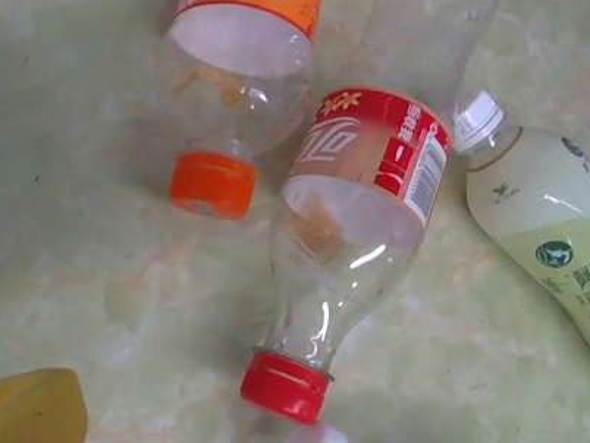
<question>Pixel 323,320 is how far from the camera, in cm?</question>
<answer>Approximately 21.7 cm.</answer>
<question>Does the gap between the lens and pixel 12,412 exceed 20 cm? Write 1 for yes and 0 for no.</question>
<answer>0</answer>
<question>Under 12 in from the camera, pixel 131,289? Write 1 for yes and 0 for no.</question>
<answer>1</answer>
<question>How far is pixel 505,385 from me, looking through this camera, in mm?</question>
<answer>Approximately 298 mm.</answer>
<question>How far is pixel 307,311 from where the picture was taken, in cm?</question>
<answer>Approximately 21.7 cm.</answer>
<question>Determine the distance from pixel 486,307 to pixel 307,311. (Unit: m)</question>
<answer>Approximately 0.130 m.</answer>
